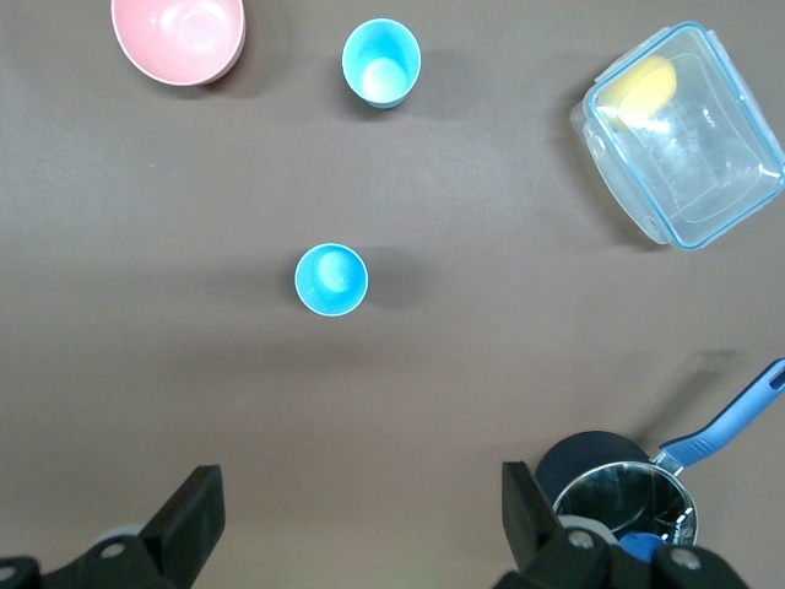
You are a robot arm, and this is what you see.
> Provide the 3D position vector of the blue cup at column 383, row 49 in the camera's frame, axes x forward, y left, z up, in centimeters.
(51.8, 1.4, 27.0)
